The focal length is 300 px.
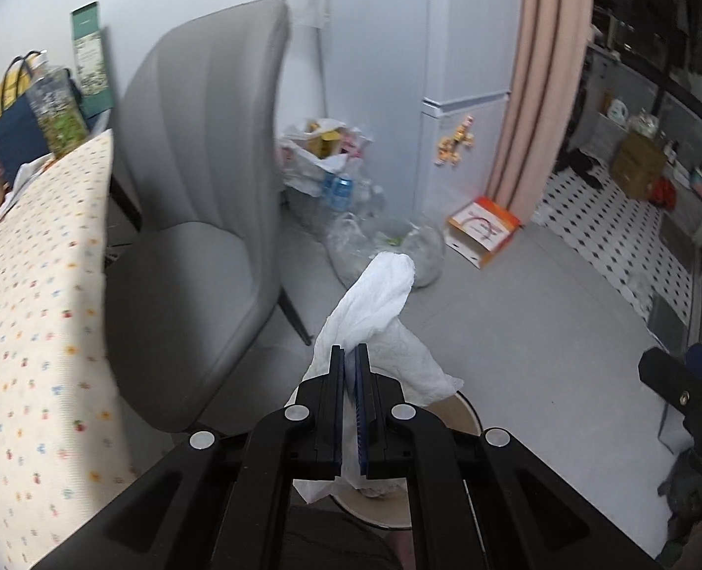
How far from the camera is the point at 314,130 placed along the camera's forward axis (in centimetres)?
99.8

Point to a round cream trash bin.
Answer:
(464, 408)

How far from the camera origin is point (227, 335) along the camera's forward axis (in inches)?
18.49

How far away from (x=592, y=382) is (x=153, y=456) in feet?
4.896

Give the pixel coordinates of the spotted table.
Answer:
[24,267]

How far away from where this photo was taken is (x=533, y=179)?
967 mm

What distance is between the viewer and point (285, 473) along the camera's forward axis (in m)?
0.060

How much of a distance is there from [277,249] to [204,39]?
0.442m

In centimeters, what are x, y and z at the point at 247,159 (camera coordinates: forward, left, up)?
(35.4, 13.4, 16.2)

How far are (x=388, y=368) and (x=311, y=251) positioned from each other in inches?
41.62

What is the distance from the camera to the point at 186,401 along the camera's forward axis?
408 millimetres

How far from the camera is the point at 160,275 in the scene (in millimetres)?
543

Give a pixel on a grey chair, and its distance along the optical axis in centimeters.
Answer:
(197, 197), 59.4 centimeters

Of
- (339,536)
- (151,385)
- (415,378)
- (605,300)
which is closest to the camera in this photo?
(415,378)

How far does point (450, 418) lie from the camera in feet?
1.438

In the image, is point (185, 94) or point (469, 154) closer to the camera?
point (185, 94)

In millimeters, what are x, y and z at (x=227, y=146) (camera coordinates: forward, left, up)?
(455, 212, 237)

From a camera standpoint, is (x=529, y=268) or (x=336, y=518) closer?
(x=336, y=518)

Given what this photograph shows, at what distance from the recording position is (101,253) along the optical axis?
0.219 m

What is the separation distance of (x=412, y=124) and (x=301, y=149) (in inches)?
14.23

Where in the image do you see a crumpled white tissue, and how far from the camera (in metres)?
(376, 306), 0.142 metres
